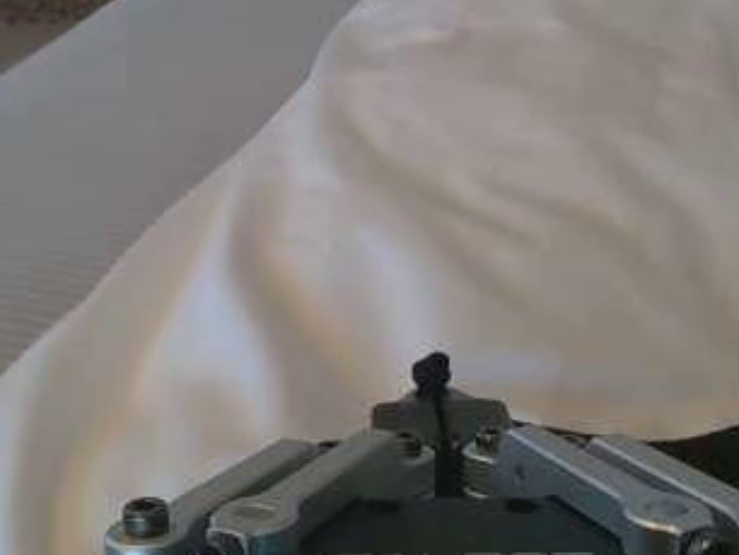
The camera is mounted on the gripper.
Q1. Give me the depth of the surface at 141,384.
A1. 30.2 centimeters

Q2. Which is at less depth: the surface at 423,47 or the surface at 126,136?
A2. The surface at 423,47

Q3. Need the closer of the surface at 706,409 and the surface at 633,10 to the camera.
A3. The surface at 706,409

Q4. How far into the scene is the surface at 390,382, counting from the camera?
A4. 29.4 centimeters

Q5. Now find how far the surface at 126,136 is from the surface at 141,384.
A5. 55.2 centimeters

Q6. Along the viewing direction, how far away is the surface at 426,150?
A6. 39.9 centimeters

